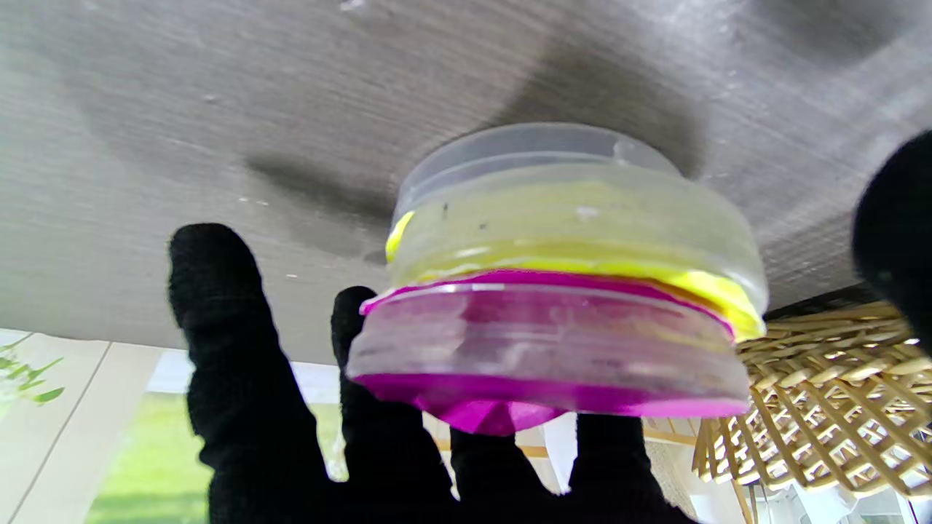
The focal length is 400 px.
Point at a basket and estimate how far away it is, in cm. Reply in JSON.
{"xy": [833, 430], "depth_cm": 14.9}
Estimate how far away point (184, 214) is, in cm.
13.2
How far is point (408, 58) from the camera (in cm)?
7.6
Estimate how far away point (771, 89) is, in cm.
7.9
